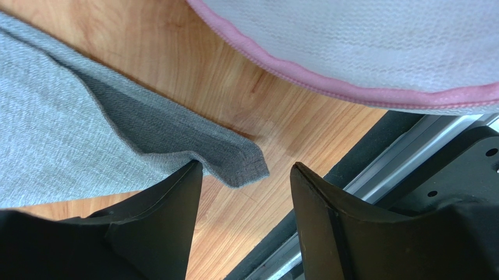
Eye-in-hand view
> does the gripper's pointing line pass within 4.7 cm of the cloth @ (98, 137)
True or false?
false
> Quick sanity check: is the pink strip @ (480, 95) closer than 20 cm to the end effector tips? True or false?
true
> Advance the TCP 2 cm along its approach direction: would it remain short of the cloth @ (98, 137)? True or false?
false
